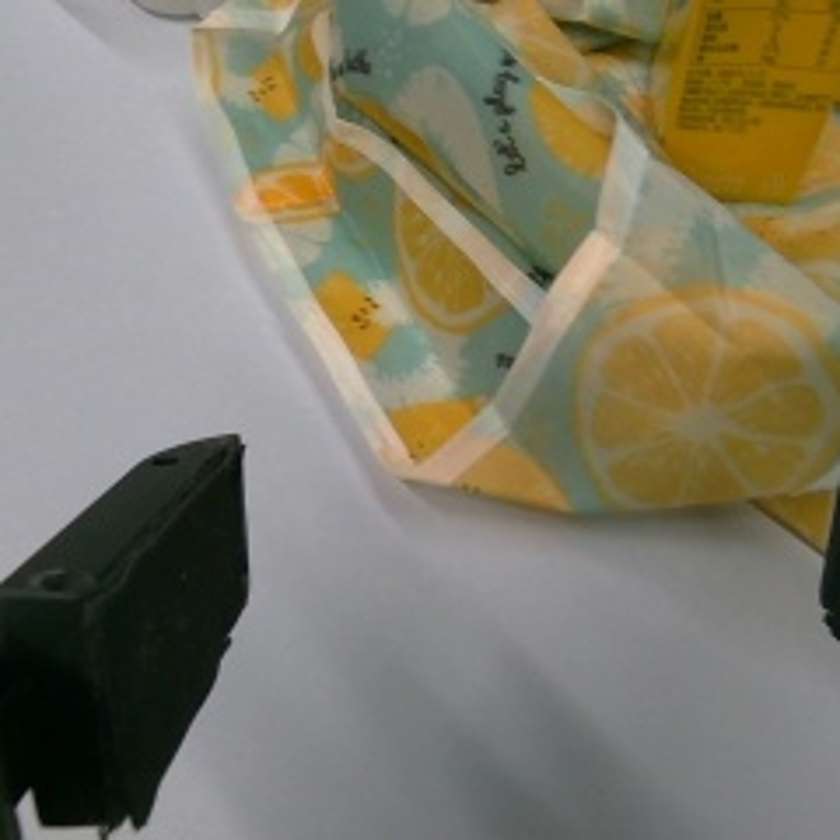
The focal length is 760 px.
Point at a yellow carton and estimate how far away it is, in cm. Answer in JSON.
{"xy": [757, 54], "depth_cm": 18.7}
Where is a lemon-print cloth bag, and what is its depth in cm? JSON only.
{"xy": [607, 341], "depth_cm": 14.4}
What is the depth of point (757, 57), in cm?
18.8
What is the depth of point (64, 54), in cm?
26.8
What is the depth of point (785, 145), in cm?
20.4
